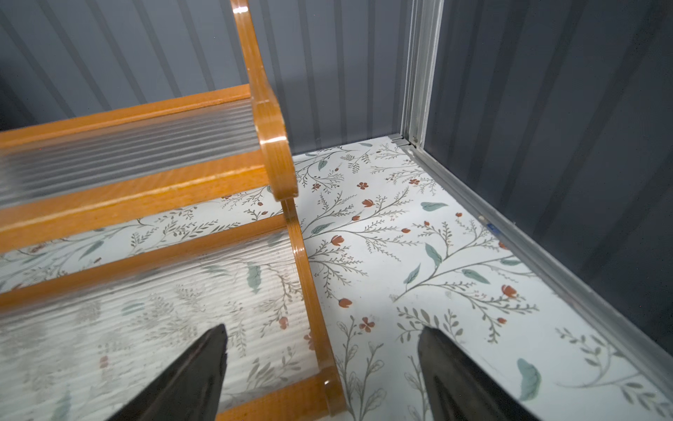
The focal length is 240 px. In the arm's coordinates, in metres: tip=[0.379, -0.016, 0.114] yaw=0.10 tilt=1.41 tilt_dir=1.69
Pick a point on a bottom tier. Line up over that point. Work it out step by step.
Bottom tier: pixel (85, 348)
Spot straight below the gripper: below the picture
Error right in the picture ≈ -0.225 m
Error up in the picture ≈ 0.052 m
Picture right, in the arm's axes = (cos(yaw), sin(yaw)) = (cos(0.10), sin(0.10)) = (0.995, 0.100)
Picture up, in the arm's axes = (-sin(yaw), cos(yaw)) = (-0.100, 0.995)
Move = error right * picture right + error up * picture up = -0.225 * (0.995, 0.100) + 0.052 * (-0.100, 0.995) = (-0.229, 0.029) m
Goal = tip + move = (0.379, -0.016) + (-0.229, 0.029) = (0.150, 0.013) m
Length of the move = sqrt((-0.229)^2 + 0.029^2) = 0.231 m
Lined up to begin with (within 0.02 m)? 0.231 >= 0.02, so no
